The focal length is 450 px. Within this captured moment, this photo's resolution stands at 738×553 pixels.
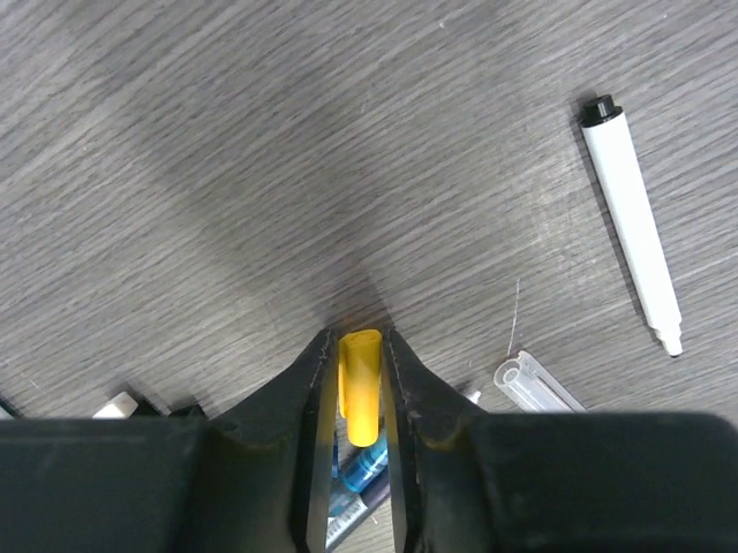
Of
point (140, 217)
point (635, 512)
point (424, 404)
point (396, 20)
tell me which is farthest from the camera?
point (140, 217)

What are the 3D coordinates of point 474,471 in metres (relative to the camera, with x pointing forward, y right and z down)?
(0.033, 0.008, 0.014)

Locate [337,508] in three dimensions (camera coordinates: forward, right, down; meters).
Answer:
(0.169, -0.010, 0.085)

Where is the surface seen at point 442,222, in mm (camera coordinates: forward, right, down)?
(134, 23, -17)

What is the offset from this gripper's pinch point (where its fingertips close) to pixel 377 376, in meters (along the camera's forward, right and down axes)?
(-0.005, 0.007, 0.012)

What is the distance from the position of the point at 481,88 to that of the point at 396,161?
0.096ft

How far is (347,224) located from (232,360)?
0.208 feet

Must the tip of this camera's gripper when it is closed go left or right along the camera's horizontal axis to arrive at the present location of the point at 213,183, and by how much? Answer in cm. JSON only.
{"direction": "left", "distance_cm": 4.1}

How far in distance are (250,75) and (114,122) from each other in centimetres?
4.2

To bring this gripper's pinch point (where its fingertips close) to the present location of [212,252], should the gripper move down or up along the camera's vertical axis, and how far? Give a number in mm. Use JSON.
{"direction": "up", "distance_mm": 27}

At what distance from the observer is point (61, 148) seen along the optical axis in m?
0.130

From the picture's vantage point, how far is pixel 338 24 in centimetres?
11.5

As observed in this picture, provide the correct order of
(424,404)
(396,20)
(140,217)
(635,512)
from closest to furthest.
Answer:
1. (635,512)
2. (424,404)
3. (396,20)
4. (140,217)

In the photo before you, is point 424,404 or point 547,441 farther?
point 424,404

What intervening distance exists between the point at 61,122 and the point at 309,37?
0.246 feet

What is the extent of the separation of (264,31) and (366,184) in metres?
0.047

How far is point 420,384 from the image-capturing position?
0.311ft

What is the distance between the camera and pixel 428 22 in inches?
4.47

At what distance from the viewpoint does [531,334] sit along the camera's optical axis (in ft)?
0.481

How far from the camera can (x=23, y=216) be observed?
0.456 feet

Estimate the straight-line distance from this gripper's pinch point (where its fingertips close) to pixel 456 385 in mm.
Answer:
39

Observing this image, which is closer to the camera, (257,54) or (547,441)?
(547,441)

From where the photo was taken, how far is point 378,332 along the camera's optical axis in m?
0.147

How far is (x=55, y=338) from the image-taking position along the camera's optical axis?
0.156 m

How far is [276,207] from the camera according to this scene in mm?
134

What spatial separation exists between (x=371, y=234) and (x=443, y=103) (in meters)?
0.042
